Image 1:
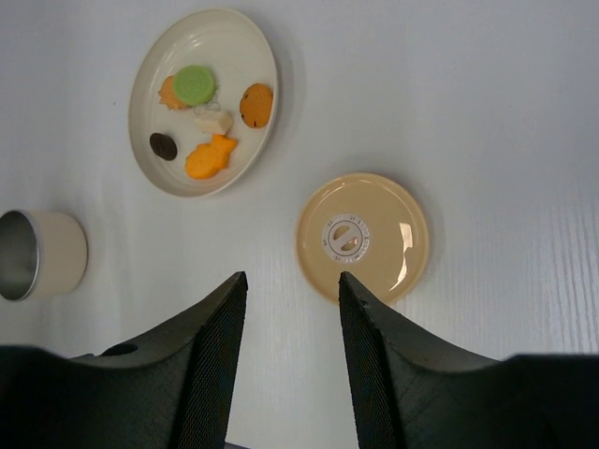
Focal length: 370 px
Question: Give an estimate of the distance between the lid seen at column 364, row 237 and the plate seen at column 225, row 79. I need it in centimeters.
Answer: Approximately 22.4 cm.

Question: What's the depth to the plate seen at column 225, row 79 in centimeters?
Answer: Around 38.5 cm.

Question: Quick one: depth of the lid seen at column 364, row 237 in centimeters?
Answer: The depth is 30.9 cm.

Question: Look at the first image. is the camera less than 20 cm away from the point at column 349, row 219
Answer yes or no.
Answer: No.

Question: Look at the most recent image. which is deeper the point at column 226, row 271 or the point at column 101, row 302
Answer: The point at column 101, row 302, it's more distant.

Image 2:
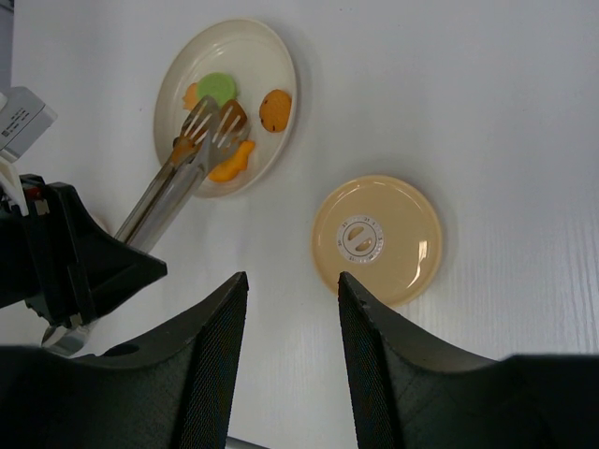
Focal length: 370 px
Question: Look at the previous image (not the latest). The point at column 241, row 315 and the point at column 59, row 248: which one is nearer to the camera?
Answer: Going with the point at column 241, row 315.

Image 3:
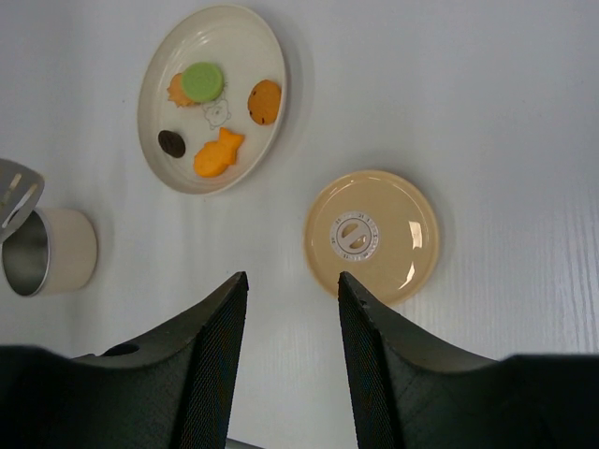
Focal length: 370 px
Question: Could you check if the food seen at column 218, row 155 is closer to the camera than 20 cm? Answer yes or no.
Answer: No.

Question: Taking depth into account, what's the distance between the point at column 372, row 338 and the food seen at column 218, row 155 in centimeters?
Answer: ~32.2 cm

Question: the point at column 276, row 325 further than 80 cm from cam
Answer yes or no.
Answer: No.

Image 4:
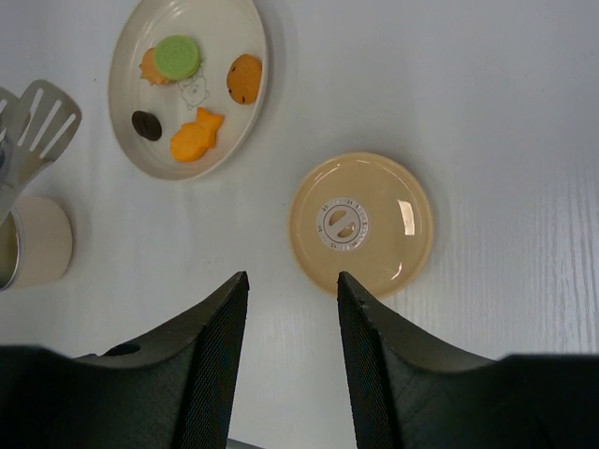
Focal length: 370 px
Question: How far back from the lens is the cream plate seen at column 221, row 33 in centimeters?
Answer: Close to 34.4 cm.

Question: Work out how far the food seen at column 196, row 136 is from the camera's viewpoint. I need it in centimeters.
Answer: Maybe 34.6 cm.

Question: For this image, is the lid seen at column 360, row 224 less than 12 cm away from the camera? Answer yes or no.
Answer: No.

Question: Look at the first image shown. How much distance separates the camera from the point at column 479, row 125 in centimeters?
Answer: 28.1 cm.

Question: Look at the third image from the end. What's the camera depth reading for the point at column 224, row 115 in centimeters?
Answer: Somewhere near 36.0 cm.

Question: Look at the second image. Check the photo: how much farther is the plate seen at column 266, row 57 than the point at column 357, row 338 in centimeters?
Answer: 28.9 cm.

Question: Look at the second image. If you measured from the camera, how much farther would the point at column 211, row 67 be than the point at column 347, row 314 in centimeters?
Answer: Estimated 30.7 cm.

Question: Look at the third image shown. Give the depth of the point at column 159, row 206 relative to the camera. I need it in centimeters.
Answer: Around 43.6 cm.

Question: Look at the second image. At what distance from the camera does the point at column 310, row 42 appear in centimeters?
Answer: I'd say 37.0 cm.

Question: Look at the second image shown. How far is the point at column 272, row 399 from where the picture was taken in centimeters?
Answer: Close to 36.6 cm.

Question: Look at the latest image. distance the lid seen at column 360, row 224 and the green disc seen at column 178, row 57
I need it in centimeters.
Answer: Close to 23.9 cm.

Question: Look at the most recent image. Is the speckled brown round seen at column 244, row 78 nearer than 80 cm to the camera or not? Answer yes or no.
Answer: Yes.

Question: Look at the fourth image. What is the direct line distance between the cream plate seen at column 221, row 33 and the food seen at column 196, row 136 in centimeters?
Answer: Approximately 10.0 cm.

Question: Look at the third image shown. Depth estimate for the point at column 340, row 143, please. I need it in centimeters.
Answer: The camera is 33.1 cm from the point at column 340, row 143.

